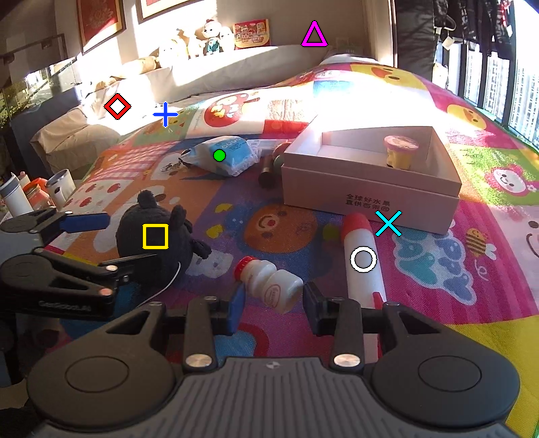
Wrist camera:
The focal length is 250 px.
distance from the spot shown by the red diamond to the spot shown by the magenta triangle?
About 168.3 centimetres.
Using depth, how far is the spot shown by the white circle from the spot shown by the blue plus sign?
About 135.3 centimetres.
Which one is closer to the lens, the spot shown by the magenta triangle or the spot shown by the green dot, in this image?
The spot shown by the green dot.
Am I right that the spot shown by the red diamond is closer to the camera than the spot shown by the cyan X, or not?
No.
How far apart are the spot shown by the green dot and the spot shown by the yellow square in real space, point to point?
About 19.4 centimetres.
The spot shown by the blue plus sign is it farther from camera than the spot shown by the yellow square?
Yes.
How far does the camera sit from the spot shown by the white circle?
About 19.5 centimetres.
